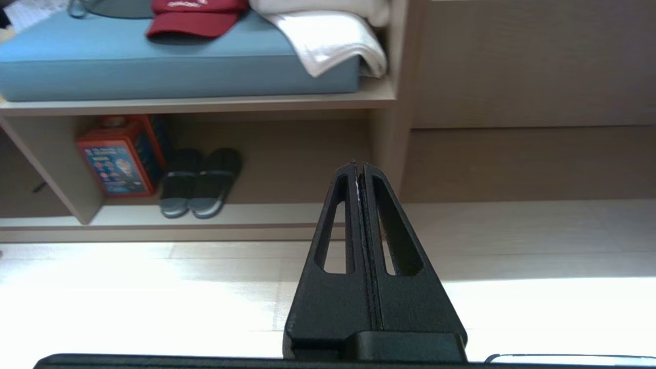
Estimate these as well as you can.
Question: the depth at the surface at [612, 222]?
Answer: 94.9 centimeters

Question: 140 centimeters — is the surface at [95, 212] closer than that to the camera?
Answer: yes

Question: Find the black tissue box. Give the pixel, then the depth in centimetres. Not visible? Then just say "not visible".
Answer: not visible

